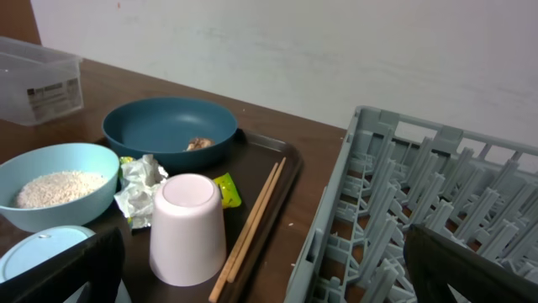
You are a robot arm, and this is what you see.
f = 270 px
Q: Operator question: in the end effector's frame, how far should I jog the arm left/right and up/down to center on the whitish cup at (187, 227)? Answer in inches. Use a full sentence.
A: Aligning the claw with the whitish cup at (187, 227) in the gripper's frame takes 2.6 inches to the left and 3.0 inches down.
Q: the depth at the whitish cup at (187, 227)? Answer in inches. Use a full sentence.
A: In this image, the depth of the whitish cup at (187, 227) is roughly 8.7 inches.
